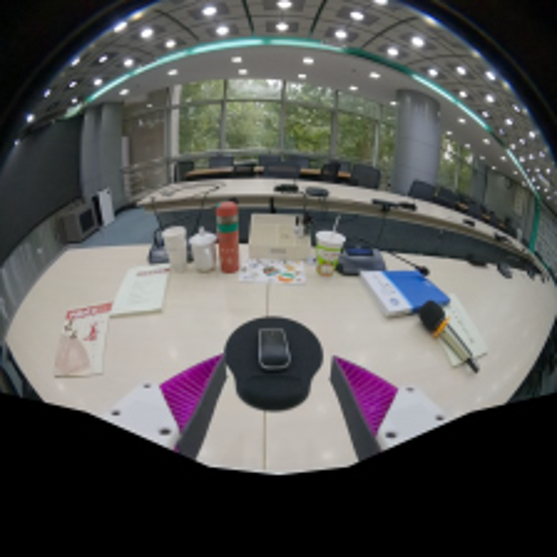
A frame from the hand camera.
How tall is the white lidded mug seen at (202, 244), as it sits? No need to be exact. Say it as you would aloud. twelve centimetres
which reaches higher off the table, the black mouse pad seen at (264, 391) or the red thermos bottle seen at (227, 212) the red thermos bottle
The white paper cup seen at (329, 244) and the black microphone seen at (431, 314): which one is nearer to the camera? the black microphone
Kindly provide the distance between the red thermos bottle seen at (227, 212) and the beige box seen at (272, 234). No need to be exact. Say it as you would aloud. twenty-four centimetres
